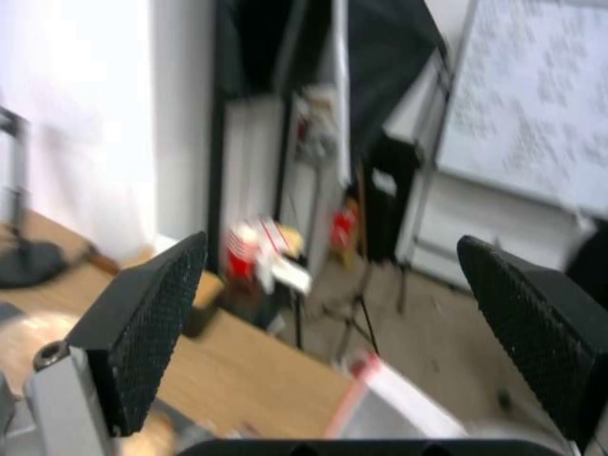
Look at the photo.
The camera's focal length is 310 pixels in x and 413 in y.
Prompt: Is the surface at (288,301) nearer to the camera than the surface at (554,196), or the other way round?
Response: The surface at (288,301)

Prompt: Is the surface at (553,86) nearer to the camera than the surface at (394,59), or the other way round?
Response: The surface at (394,59)

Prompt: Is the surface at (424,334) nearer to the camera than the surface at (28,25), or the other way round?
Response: The surface at (28,25)

